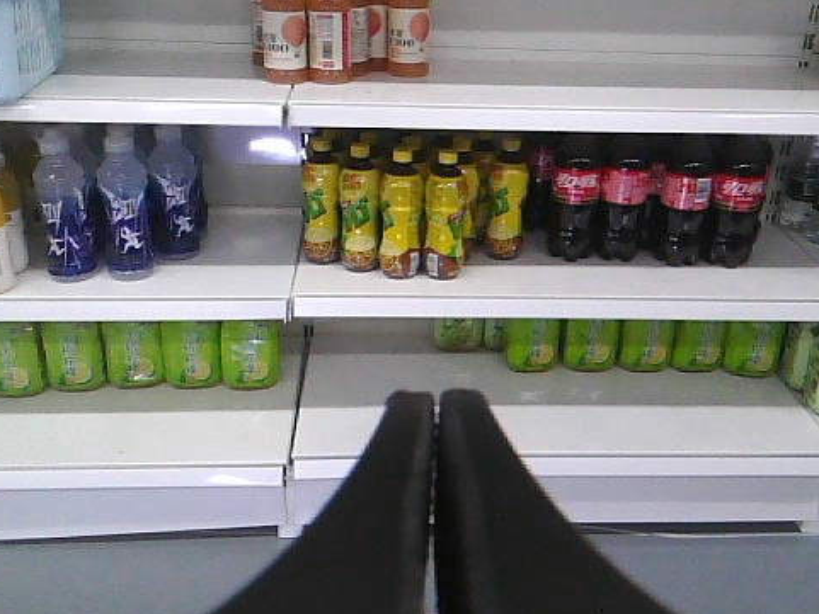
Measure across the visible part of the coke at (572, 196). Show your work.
Actual span ≈ 7.2 cm
Edges: (552, 195), (596, 199)
Apparent span = sqrt((596 - 552)^2 + (199 - 195)^2) = 44 px
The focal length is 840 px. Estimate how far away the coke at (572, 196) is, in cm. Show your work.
Depth = focal length * actual span / apparent span = 840 * 7.2 / 44 = 137.5 cm
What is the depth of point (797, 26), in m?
1.489
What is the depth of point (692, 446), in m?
1.377
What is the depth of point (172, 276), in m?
1.324
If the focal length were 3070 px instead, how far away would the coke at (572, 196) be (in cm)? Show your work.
Depth = focal length * actual span / apparent span = 3070 * 7.2 / 44 = 502.4 cm
